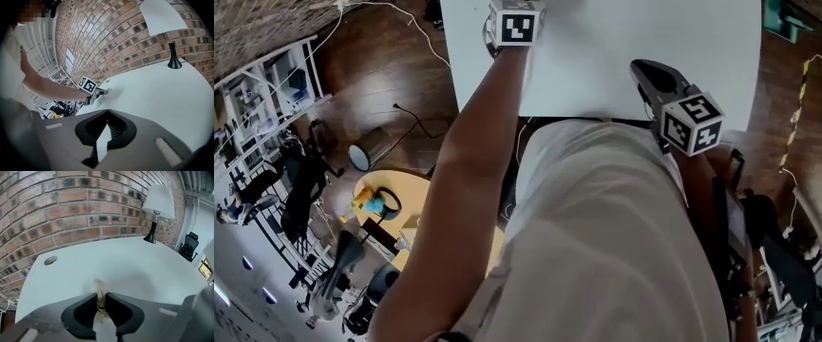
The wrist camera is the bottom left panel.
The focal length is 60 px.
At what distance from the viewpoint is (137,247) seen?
0.300m

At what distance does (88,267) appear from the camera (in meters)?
0.169

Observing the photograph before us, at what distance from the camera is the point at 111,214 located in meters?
0.303

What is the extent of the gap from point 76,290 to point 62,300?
0.121ft

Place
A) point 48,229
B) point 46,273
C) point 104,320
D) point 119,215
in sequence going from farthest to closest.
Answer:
point 119,215 → point 48,229 → point 46,273 → point 104,320

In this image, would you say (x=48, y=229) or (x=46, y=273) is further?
(x=48, y=229)

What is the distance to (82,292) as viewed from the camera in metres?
0.109

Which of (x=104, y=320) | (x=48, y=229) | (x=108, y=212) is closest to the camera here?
(x=104, y=320)

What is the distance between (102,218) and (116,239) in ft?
0.470

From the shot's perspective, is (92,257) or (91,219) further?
(91,219)

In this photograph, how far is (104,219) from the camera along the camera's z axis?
30.3cm

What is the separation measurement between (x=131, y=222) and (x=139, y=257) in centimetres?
29.3

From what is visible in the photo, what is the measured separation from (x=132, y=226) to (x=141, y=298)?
0.439 meters

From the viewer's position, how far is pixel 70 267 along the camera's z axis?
161 mm

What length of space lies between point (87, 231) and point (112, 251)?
0.164 m

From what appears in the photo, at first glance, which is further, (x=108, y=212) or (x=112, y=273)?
(x=108, y=212)

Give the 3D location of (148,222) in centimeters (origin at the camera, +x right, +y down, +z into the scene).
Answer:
(36.6, -30.2, 47.0)

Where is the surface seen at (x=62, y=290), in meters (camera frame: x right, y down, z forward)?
(-0.095, 0.072, 0.104)

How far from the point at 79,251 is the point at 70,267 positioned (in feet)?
0.297

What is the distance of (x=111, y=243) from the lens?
312 mm

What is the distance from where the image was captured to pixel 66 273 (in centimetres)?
14.4

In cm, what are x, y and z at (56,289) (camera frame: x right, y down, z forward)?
(-11.3, 7.3, 10.1)

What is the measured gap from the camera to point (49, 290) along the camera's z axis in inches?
3.68
